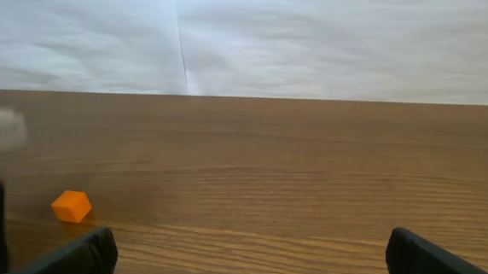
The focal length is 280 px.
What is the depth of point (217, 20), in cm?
55.2
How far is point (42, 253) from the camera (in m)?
0.298
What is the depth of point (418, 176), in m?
0.399
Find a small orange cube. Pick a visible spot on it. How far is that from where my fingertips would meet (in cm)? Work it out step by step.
Where the fingertips would meet: at (252, 242), depth ≈ 9.9 cm
Small orange cube: at (70, 206), depth ≈ 32.2 cm
Forward = object depth - fingertip depth = 32.2 - 9.9 = 22.3 cm
Right of the fingertips ≈ -21.0 cm
Down from the fingertips ≈ 2.7 cm
Straight-line distance = √(forward² + right² + down²) = √(22.3² + (-21.0)² + 2.7²) = 30.8 cm
